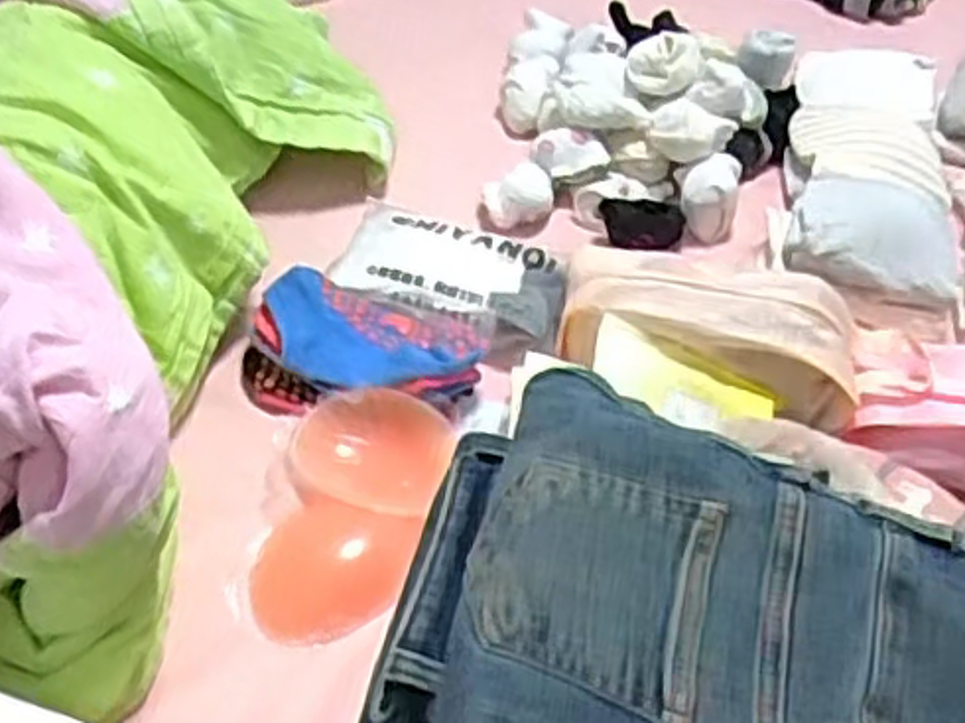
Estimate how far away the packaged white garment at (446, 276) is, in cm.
92.8
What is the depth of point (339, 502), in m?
0.770
